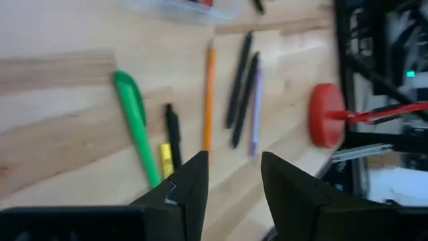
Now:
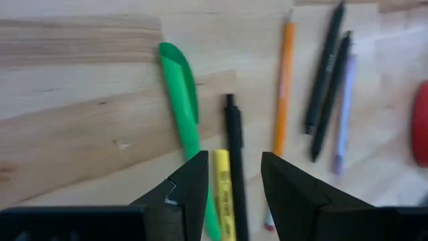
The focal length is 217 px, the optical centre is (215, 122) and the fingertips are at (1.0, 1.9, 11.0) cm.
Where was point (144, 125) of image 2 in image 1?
[105, 130]
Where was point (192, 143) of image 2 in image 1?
[142, 141]
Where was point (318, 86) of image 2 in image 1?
[236, 93]
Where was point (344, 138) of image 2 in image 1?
[257, 128]
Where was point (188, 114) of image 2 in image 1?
[138, 120]
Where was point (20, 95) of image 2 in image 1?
[13, 113]
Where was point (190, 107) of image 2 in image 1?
[139, 115]
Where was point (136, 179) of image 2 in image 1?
[102, 169]
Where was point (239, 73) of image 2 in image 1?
[174, 88]
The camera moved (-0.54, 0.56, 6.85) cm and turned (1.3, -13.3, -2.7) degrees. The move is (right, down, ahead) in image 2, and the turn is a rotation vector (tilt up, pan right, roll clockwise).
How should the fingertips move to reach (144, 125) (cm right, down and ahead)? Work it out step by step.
Match in image 1: (105, 130)
Lens distortion: small
Without the rotation = (105, 130) rotated by (-1.3, 13.3, 2.7) degrees = (162, 130)
Parallax in x = 162 - 144 = 18 px
Pixels from centre = 162 - 215 = -53 px
Depth = (focal length · move right - pixels from centre · move ahead) / parallax = (217 · (-0.54) - (-53) · 6.85) / 18 = (-117.18 - (-363.05)) / 18 = 245.87 / 18 = 13.7 cm
Right of the camera = (x - centre x) · depth / focal length = (144 - 215) · 13.7 / 217 = -4.5 cm
Down from the camera = (y - centre y) · depth / focal length = (125 - 122) · 13.7 / 217 = 0.2 cm
From the fingertips = (right, down, depth) - fingertips = (-4.5, 0.2, 13.7) - (1.0, 1.9, 11.0) = (-5.5, -1.7, 2.7) cm
Between the fingers? no
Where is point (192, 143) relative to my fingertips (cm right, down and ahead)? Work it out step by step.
Match in image 1: (142, 141)
Lens distortion: small
Without the rotation = (142, 141) rotated by (-1.3, 13.3, 2.7) degrees = (194, 143)
Parallax in x = 194 - 192 = 2 px, too small to triangulate
Depth ≈ 14.4 cm
Right of the camera = (x - centre x) · depth / focal length = (192 - 215) · 14.4 / 217 = -1.5 cm
Down from the camera = (y - centre y) · depth / focal length = (143 - 122) · 14.4 / 217 = 1.4 cm
From the fingertips = (right, down, depth) - fingertips = (-1.5, 1.4, 14.4) - (1.0, 1.9, 11.0) = (-2.5, -0.5, 3.4) cm
Between the fingers? no
